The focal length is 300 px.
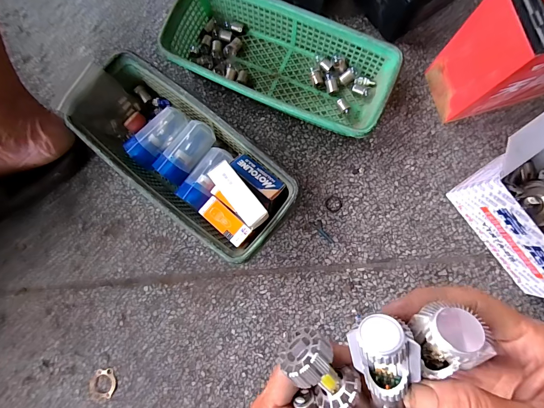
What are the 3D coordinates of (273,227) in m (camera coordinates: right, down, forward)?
(0.002, 0.027, 0.330)

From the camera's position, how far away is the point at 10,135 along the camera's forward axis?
34.7 cm

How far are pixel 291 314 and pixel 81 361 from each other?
0.283 meters

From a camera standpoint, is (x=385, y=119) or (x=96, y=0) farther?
(x=96, y=0)

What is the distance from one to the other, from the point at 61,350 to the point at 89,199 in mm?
203

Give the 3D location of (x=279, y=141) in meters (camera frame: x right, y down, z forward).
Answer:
(0.010, -0.087, 0.412)

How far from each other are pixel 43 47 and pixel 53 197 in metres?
0.234

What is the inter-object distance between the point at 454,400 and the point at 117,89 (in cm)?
45.3

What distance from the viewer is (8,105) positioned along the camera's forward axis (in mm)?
337

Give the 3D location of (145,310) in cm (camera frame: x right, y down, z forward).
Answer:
(-16.8, 14.2, 39.4)

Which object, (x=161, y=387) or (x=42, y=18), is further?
(x=42, y=18)

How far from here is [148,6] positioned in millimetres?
444

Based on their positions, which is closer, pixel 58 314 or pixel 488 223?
pixel 488 223

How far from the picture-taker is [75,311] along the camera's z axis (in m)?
0.398

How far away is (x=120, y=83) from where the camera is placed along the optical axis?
38.8 cm

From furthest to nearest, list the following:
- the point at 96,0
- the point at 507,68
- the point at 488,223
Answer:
the point at 96,0, the point at 488,223, the point at 507,68

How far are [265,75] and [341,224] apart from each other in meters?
0.235

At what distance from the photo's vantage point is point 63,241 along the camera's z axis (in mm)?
408

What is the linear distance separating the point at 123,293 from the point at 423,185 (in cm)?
42.7

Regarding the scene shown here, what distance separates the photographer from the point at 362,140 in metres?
0.404

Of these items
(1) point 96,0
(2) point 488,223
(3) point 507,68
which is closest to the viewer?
(3) point 507,68

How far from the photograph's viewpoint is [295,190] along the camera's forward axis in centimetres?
33.5

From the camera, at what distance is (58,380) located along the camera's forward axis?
389 mm
